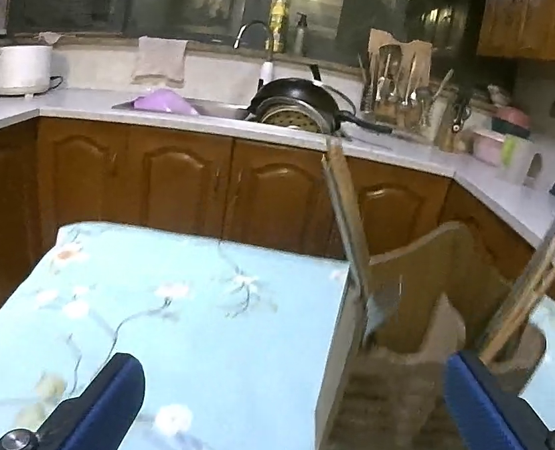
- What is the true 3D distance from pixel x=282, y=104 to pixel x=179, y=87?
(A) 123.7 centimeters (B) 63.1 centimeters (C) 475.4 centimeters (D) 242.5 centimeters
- B
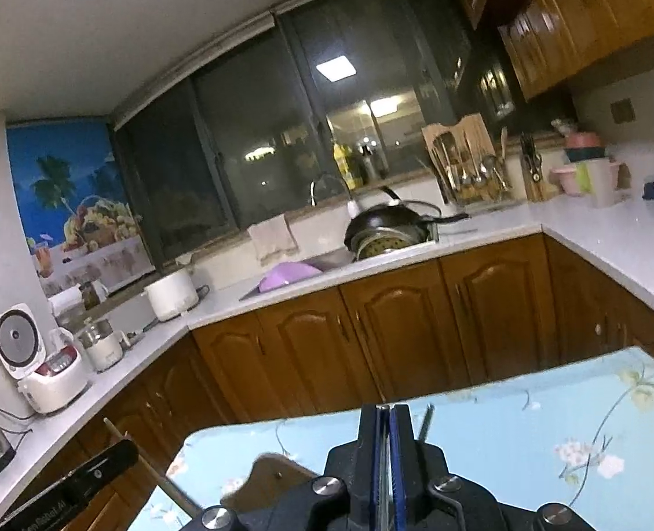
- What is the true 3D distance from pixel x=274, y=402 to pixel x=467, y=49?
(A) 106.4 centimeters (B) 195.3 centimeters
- B
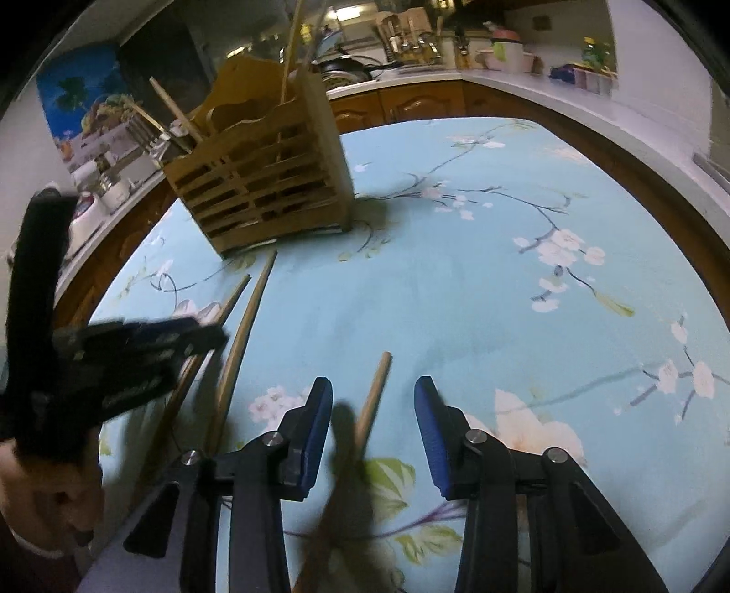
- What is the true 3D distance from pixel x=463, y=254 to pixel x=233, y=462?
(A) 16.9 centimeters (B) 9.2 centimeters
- A
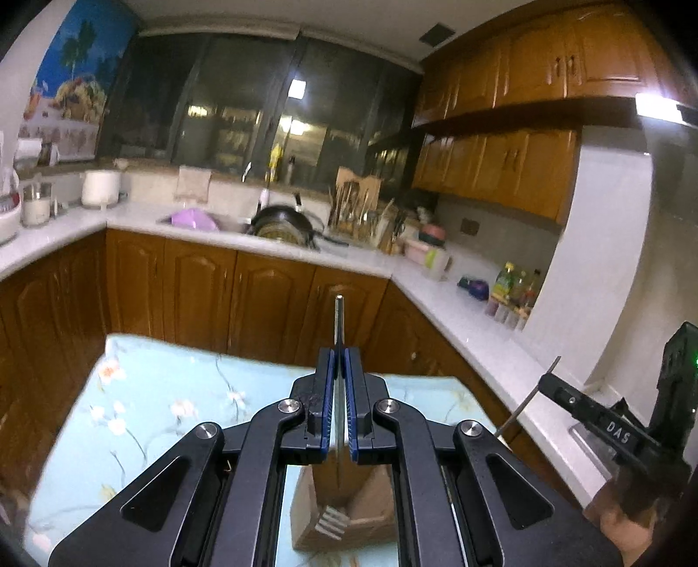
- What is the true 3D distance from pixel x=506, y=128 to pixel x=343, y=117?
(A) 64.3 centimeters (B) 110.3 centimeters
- B
